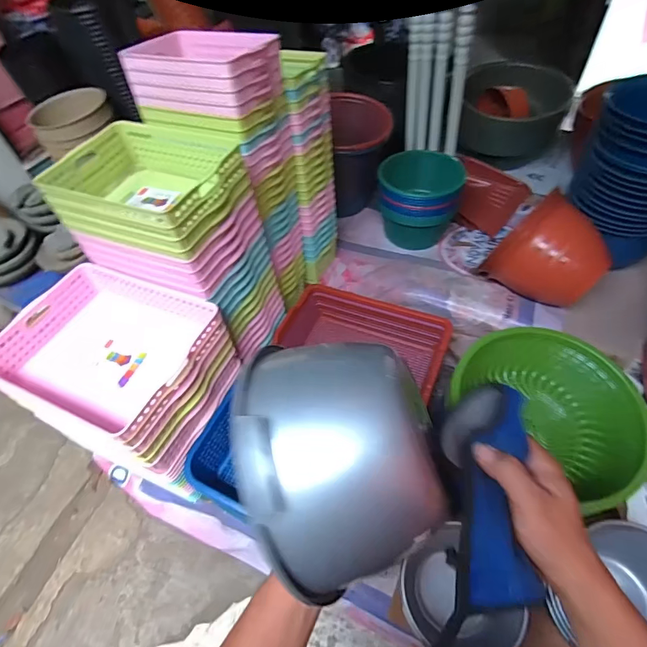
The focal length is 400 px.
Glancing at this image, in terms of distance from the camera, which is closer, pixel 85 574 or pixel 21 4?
pixel 85 574

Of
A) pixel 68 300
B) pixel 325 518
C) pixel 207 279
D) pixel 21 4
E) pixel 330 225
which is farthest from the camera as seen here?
pixel 21 4

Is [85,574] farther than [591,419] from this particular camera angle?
Yes

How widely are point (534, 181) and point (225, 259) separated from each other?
125.0 centimetres

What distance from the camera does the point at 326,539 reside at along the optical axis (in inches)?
10.53

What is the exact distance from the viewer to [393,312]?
1015mm

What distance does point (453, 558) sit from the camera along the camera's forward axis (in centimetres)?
28.5

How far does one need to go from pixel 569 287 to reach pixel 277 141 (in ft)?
2.531

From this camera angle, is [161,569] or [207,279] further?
[161,569]

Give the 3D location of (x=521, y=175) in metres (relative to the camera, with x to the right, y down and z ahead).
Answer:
(0.738, -0.553, 1.504)

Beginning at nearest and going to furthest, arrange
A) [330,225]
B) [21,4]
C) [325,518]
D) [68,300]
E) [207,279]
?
[325,518] < [207,279] < [68,300] < [330,225] < [21,4]

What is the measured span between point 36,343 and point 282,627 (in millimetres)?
692

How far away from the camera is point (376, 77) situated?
176.0 centimetres

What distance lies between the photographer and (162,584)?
3.754ft

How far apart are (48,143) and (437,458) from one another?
144.7 cm

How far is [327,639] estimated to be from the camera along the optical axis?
103.8cm

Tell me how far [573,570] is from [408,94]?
1.294 metres

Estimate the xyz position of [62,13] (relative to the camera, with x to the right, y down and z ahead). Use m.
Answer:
(-0.774, -0.920, 1.195)

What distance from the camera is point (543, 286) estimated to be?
1.019 meters

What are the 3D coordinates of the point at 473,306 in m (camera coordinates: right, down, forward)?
(0.405, -0.046, 1.091)

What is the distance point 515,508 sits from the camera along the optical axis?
0.298m

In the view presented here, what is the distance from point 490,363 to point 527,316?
36.0 centimetres

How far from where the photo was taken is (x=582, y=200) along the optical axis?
101.9 cm
